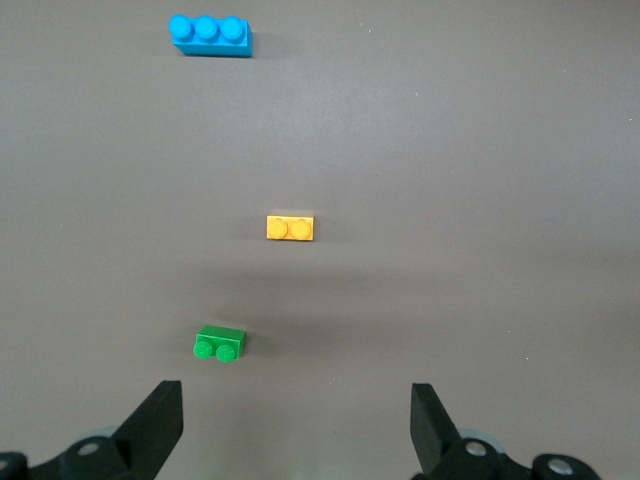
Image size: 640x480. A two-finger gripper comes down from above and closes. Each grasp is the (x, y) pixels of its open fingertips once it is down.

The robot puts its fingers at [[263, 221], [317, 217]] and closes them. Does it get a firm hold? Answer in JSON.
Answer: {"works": true}

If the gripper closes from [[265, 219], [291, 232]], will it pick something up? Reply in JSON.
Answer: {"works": false, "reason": "finger_hits_object"}

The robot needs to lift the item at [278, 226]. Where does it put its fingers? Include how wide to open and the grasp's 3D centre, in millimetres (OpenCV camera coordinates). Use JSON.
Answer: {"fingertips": [[290, 208], [290, 243]], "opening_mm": 50, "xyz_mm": [-46, -26, 547]}

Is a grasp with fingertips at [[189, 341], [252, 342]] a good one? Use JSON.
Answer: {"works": true}

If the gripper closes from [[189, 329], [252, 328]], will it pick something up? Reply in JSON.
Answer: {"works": false, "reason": "slips"}

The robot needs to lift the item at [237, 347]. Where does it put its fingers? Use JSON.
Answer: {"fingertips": [[217, 319], [221, 367]]}

